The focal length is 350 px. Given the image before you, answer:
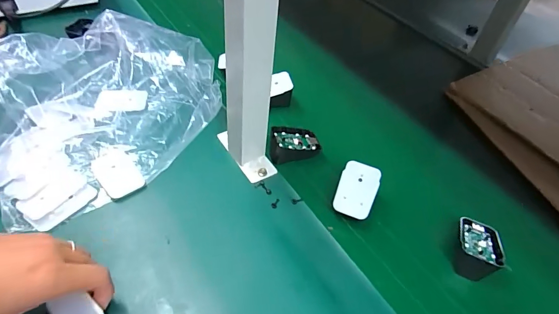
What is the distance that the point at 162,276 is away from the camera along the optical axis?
0.360 metres

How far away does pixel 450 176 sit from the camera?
489 mm

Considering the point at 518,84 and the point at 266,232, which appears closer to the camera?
the point at 266,232

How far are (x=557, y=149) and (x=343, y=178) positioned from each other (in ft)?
1.284

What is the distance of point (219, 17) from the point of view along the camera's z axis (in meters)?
0.881

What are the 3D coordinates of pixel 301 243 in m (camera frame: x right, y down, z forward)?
(0.024, 0.097, 0.397)

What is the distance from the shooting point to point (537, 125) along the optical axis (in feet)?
1.906

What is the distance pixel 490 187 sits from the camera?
1.595 ft

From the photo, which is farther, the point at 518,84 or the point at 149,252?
the point at 518,84

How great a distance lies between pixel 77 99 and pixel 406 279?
1.676 feet

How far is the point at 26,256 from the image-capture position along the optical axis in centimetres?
26.9

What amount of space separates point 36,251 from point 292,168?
293 mm

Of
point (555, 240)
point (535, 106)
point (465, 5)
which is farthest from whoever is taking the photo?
point (465, 5)

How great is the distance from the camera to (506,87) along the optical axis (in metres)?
0.606

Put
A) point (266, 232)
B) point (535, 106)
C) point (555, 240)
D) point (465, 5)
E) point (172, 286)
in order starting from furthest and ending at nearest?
point (465, 5), point (535, 106), point (555, 240), point (266, 232), point (172, 286)

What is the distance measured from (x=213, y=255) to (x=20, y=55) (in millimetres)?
328

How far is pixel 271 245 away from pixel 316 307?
0.263 feet

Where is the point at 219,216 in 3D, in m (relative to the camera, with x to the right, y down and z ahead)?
(-0.070, 0.069, 0.413)

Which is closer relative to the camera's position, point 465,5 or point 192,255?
point 192,255

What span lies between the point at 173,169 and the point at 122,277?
0.473 ft

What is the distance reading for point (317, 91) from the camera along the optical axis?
1.876 feet

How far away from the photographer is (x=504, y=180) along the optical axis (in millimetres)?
495

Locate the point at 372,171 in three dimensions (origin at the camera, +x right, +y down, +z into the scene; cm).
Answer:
(11.4, 1.7, 43.4)
